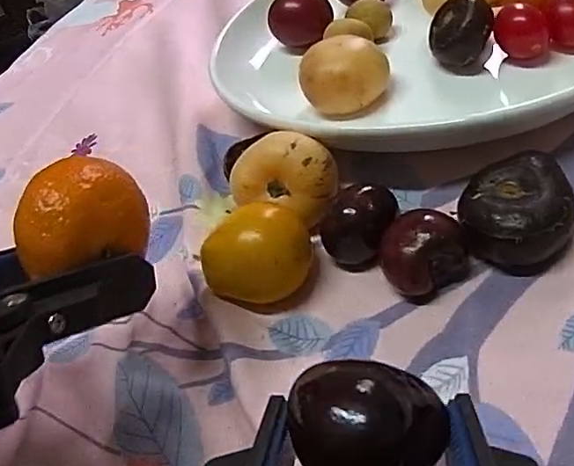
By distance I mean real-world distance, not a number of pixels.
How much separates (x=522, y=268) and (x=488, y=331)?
29 mm

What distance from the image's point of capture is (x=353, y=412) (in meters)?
0.101

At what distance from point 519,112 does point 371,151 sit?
7.5 cm

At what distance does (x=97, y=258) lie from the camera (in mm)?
158

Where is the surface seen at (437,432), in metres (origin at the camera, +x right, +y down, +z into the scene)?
(0.030, 0.041, 0.103)

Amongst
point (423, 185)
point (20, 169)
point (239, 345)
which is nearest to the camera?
point (239, 345)

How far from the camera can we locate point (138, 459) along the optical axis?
183mm

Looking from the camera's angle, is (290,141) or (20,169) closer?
(290,141)

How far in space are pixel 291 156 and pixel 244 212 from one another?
3.1cm

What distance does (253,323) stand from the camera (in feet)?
0.682

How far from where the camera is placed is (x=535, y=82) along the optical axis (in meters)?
0.244

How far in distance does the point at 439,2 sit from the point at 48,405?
11.50 inches

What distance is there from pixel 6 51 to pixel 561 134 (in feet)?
6.081

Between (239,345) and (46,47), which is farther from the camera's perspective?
(46,47)

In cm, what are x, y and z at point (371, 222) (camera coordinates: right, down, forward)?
(3.1, -0.4, 19.9)

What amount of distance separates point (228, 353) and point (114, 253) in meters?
0.064

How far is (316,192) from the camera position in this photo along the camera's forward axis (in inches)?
8.56

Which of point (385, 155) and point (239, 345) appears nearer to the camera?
point (239, 345)

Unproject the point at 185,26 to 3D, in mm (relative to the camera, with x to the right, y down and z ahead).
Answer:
(-95, -184, 456)

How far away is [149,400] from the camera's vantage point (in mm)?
199

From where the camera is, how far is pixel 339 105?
260 mm

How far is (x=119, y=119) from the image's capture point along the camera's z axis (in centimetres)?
37.5

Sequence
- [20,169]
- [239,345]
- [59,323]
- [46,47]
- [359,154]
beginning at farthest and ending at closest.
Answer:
[46,47] > [20,169] > [359,154] > [239,345] > [59,323]
